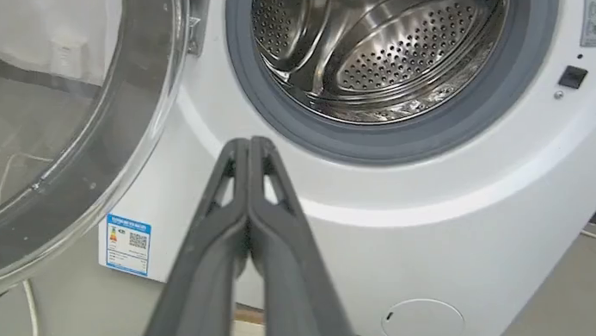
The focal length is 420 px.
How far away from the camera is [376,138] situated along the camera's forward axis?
52.1 centimetres

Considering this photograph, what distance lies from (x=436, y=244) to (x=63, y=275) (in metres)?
0.554

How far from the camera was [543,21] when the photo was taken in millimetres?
416

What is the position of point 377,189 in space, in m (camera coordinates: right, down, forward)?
(0.096, 0.027, 0.540)

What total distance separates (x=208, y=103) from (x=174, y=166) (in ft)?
0.315

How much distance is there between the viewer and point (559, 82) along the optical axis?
0.452 meters

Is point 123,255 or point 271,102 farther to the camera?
point 123,255

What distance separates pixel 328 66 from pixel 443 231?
1.412 feet

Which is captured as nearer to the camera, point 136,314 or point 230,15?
point 230,15

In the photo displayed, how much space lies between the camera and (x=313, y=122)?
0.524 meters

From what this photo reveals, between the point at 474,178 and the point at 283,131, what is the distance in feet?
0.762

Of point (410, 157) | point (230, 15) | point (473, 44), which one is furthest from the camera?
point (473, 44)

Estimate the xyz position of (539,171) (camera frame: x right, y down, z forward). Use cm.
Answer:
(26.8, 0.4, 49.3)

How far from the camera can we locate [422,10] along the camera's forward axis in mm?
754

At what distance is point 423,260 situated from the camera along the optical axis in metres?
0.574

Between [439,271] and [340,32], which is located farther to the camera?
[340,32]

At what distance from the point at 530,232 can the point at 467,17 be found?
0.402 meters

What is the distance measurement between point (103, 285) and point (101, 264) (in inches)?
1.41

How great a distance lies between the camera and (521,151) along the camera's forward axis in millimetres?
495

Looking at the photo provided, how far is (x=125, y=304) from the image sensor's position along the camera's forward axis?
0.637 metres

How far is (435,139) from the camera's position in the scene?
0.501 metres

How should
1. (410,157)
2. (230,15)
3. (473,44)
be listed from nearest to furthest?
(230,15)
(410,157)
(473,44)

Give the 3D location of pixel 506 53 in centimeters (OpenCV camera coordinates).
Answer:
(22.1, -12.1, 45.5)
